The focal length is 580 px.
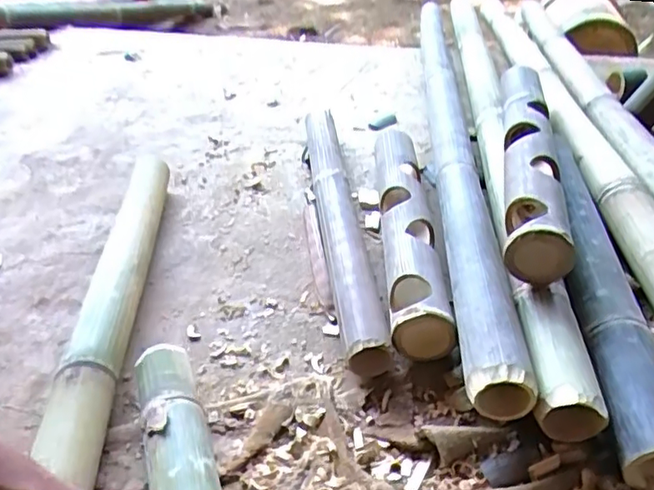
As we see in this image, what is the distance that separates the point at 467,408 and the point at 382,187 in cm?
39.5

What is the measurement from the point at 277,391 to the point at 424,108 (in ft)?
2.615

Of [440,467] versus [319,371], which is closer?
[440,467]

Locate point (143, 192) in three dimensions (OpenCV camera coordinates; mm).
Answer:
(-295, -83, 927)

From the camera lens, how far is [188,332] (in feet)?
2.428

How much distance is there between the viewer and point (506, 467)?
1.880 ft

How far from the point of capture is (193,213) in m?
0.949

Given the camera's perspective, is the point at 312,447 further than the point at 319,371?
No

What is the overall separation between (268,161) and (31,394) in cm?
56.1

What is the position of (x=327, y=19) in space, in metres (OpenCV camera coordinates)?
(0.002, -0.856, 2.194)

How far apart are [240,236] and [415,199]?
27.9 cm

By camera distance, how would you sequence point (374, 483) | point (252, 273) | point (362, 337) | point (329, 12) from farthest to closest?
point (329, 12) → point (252, 273) → point (362, 337) → point (374, 483)

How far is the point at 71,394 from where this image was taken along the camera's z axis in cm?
59.1

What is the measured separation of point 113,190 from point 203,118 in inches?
12.05

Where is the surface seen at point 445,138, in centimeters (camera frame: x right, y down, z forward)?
(20.3, -18.2, 98.9)

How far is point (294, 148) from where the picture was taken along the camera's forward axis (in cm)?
115.2

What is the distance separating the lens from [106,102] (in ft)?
4.210

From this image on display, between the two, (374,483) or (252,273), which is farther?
(252,273)

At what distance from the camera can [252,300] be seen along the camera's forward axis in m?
0.784

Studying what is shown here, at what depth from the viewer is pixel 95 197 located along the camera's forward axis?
39.08 inches

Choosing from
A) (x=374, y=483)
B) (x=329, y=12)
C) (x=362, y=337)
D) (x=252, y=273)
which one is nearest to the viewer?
(x=374, y=483)

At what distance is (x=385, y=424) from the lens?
0.623 meters

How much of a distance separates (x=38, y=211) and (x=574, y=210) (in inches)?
33.37
